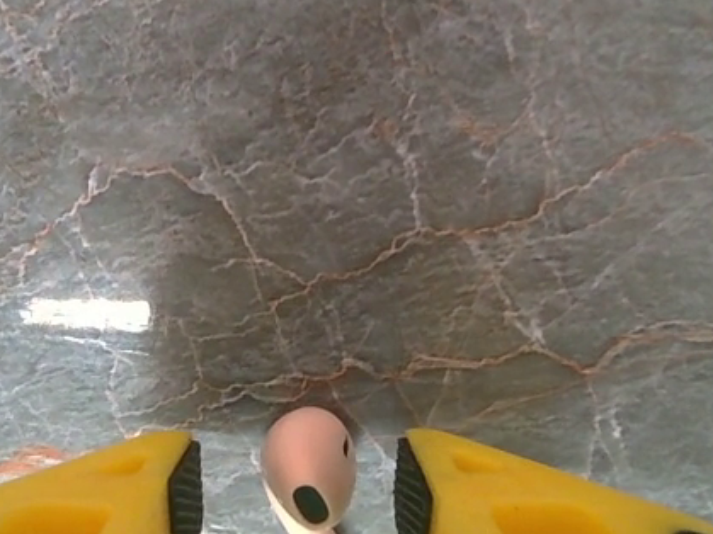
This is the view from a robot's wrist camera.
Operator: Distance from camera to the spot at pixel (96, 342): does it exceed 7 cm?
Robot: yep
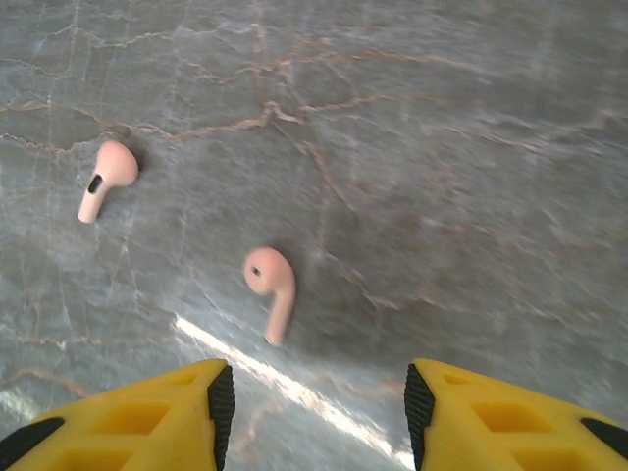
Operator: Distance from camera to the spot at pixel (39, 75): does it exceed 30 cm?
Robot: nope
